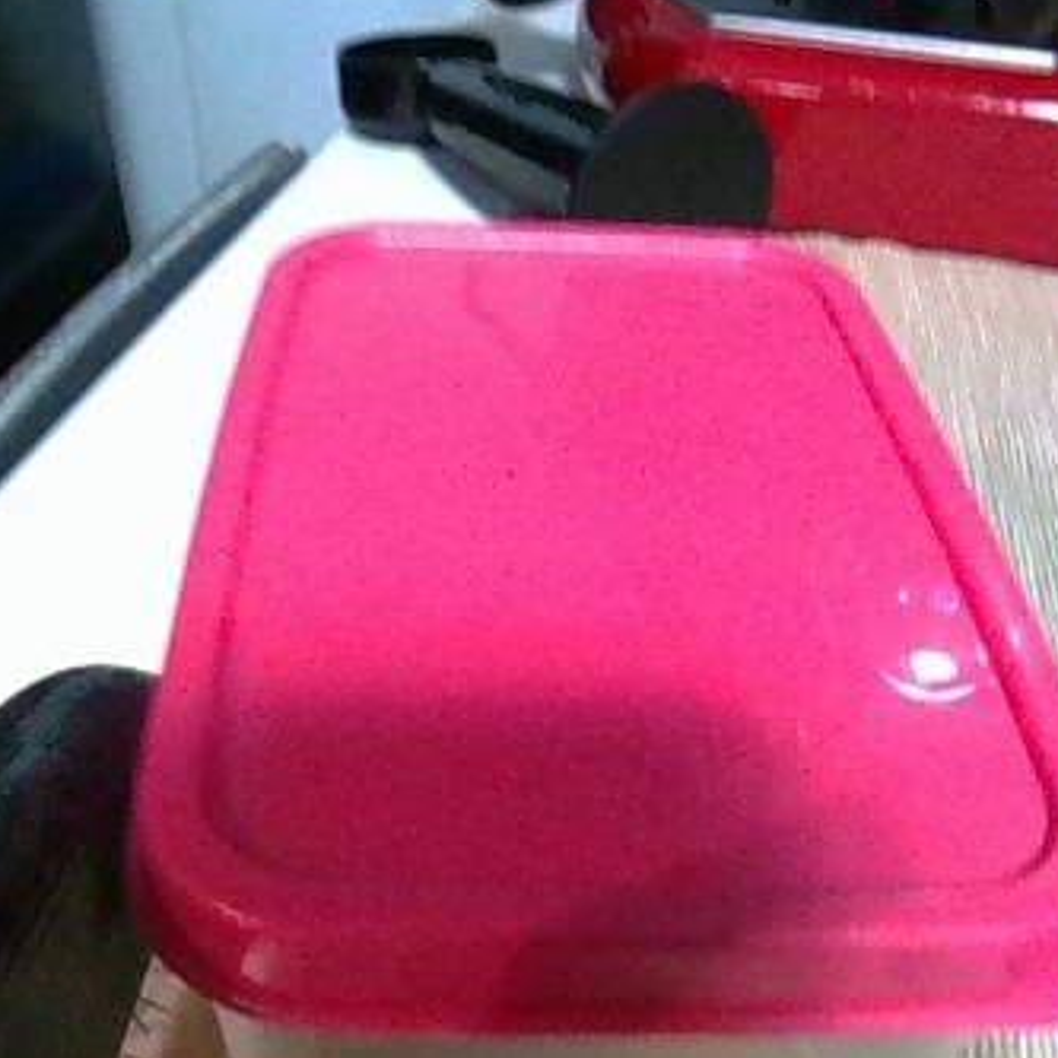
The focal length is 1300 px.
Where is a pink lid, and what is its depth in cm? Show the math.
Location: (614, 681)
Edges: (176, 629), (1037, 629)
Size in pixels = 1037 − 176 = 861 px
Real size ≈ 5.9 cm
Depth = focal length × real size / size in pixels = 1300 × 5.9 / 861 = 8.9 cm
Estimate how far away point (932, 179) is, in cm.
28.5
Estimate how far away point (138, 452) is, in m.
0.235
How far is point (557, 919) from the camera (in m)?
0.072
